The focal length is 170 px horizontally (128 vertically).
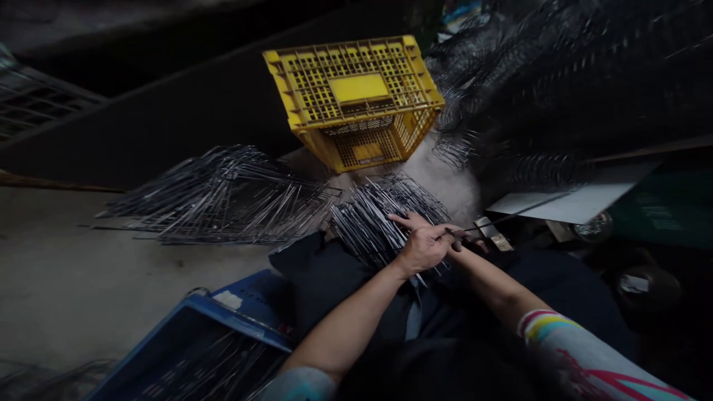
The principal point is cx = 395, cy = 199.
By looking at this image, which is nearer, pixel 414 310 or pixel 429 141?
pixel 414 310

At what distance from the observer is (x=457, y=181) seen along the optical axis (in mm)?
883

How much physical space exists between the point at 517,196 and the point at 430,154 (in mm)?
480

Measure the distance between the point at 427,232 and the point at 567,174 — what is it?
0.726m

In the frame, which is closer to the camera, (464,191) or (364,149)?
(364,149)

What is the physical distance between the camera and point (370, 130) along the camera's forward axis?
0.823 meters

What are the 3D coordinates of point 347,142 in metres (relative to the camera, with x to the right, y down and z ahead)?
(-0.222, -0.349, 0.806)

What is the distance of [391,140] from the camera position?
2.705ft

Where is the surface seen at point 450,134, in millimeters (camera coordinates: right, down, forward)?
(266, -417, 839)

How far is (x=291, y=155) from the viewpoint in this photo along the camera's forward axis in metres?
0.757

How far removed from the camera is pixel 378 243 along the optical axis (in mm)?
475

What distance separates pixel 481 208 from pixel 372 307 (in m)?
0.805

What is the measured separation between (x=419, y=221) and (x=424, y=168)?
50.7cm

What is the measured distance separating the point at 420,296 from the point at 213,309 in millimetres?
555

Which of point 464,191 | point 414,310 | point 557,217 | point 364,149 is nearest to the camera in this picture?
point 414,310

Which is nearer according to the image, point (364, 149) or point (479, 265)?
point (479, 265)

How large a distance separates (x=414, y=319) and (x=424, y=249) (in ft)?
0.891

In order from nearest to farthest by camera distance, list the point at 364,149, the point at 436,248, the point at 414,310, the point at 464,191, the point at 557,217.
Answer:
the point at 436,248 → the point at 414,310 → the point at 557,217 → the point at 364,149 → the point at 464,191

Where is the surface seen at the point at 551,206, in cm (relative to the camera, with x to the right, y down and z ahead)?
(55.2, 2.9, 61.7)

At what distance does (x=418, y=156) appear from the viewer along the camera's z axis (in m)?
0.860

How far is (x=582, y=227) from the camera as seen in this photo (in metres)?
0.676

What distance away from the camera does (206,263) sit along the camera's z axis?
0.757 metres

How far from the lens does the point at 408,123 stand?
64.0 cm
